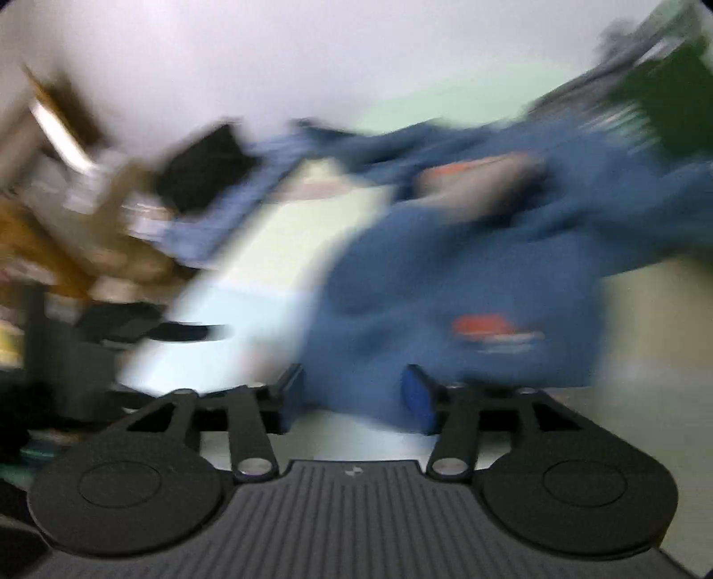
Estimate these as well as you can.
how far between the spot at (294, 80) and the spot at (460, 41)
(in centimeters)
43cm
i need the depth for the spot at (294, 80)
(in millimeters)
724mm
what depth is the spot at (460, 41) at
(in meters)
0.50m
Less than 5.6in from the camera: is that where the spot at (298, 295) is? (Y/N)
N
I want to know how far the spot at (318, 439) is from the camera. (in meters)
0.20m
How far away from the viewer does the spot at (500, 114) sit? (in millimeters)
312mm
